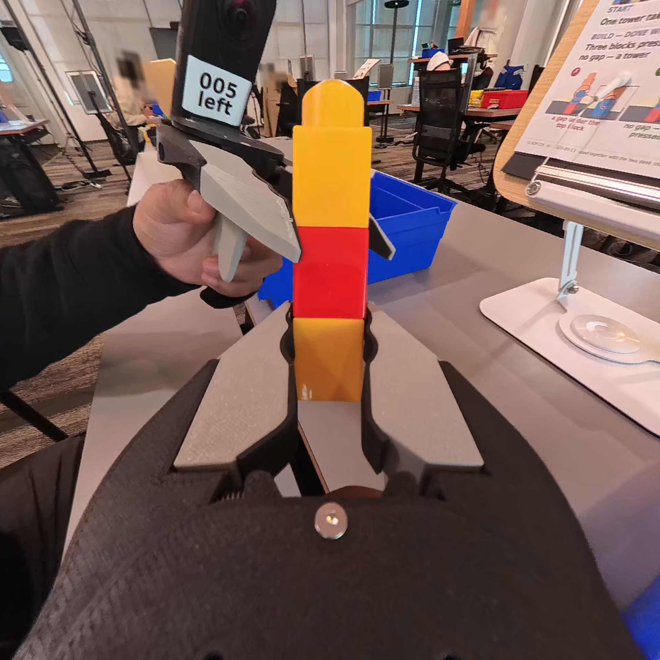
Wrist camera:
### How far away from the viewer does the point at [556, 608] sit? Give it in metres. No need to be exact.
~0.04m

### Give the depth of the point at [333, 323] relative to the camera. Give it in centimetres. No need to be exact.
~12cm

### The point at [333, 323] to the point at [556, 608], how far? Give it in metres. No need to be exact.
~0.10m

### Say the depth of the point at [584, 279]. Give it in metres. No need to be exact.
~0.41m

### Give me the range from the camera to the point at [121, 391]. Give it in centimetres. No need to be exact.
~29cm

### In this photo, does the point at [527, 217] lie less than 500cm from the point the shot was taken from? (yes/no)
Yes

